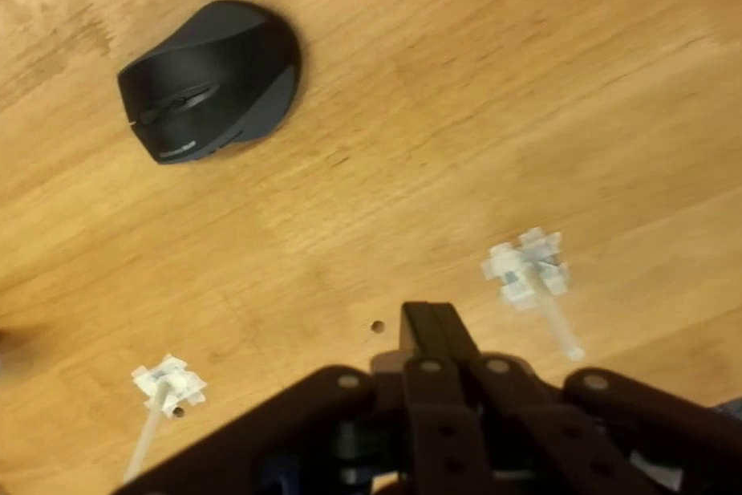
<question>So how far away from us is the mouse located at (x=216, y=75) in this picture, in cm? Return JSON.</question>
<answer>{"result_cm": 29.9}</answer>
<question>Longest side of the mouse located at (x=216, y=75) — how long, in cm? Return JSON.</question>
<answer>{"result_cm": 10.4}</answer>
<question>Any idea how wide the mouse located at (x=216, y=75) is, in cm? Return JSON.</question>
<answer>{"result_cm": 6.9}</answer>
